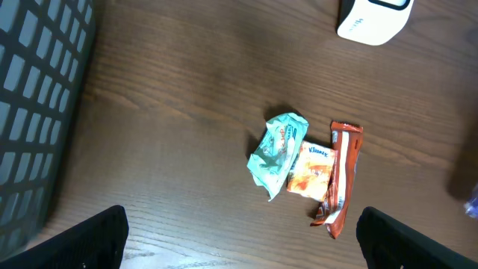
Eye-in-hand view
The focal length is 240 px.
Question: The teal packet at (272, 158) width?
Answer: 50mm

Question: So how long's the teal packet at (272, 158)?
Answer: 108mm

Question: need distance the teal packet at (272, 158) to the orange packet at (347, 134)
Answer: 125mm

